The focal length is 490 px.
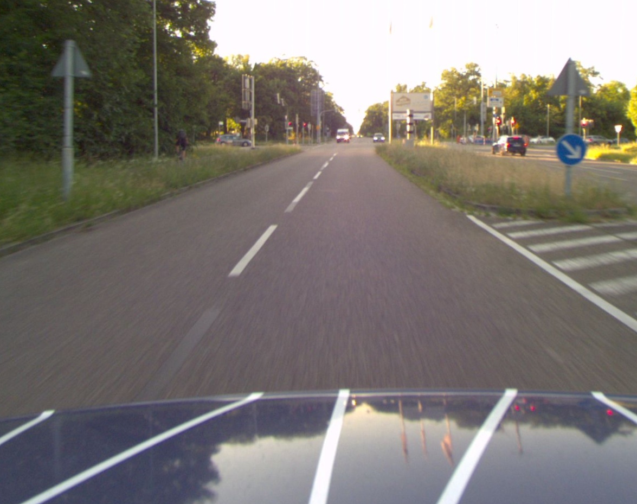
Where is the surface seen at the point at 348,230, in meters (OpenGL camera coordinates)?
(0.55, 0.42, -8.83)

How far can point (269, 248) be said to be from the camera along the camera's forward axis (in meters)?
7.54

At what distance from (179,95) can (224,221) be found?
2498 cm

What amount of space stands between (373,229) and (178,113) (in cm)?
2356

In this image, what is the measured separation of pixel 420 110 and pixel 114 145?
23087 mm

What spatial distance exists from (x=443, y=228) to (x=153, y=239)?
5.00 metres

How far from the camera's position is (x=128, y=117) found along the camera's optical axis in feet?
76.7

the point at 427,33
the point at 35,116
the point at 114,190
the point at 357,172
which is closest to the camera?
the point at 114,190

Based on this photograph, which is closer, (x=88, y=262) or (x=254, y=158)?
(x=88, y=262)

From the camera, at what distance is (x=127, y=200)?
11.8 m

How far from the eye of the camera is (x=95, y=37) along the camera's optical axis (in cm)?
1942

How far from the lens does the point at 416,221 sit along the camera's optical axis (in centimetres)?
958

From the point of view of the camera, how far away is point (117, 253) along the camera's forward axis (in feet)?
25.2

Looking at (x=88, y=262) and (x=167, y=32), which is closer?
(x=88, y=262)

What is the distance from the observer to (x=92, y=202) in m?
10.0

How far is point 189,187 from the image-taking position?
50.1ft

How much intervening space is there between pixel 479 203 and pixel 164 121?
71.8ft

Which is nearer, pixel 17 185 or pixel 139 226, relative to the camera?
pixel 17 185

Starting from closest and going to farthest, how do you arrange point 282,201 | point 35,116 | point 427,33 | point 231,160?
point 282,201
point 35,116
point 231,160
point 427,33

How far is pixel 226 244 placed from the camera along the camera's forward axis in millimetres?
7975

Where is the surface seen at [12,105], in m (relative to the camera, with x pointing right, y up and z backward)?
(-9.03, 4.35, -14.50)

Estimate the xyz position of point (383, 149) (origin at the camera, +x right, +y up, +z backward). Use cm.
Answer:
(427, 664, -3114)

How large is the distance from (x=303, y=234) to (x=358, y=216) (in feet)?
6.31
